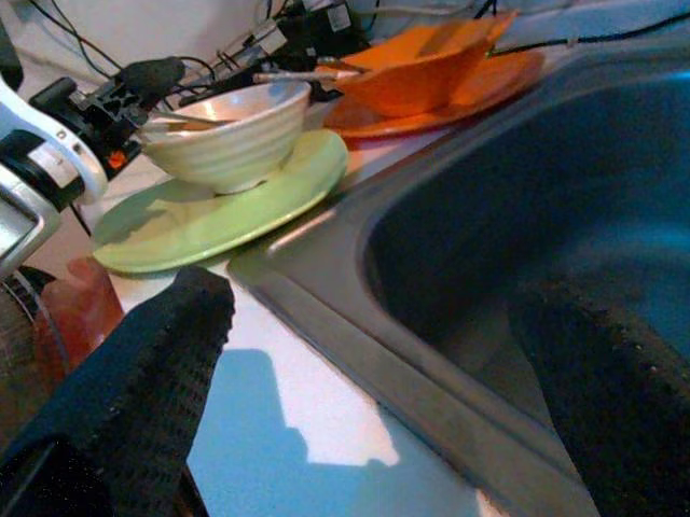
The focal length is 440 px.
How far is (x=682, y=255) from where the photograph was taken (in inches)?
15.80

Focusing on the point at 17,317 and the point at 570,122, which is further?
the point at 17,317

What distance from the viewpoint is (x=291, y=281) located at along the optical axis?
256 millimetres

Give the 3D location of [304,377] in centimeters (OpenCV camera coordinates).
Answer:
(-1.8, 5.5, 18.9)

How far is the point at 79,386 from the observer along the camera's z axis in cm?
6.2

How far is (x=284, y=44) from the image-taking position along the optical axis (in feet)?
2.525

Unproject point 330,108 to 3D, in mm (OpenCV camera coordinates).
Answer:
(-23, -203, 604)

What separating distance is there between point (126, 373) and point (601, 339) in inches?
2.95

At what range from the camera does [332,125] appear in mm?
486

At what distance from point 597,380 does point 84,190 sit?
0.966 feet

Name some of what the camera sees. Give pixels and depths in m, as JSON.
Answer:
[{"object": "green plate", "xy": [216, 215], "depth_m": 0.361}]

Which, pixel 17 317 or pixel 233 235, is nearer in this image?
pixel 233 235

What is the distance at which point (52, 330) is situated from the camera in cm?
52.5

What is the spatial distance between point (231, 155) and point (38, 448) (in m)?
0.314

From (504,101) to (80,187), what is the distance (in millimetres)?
354

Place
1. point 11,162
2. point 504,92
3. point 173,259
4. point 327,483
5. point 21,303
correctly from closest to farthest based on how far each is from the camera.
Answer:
point 327,483 → point 11,162 → point 173,259 → point 504,92 → point 21,303

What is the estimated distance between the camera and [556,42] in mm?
496

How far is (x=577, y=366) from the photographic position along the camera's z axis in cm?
7.7
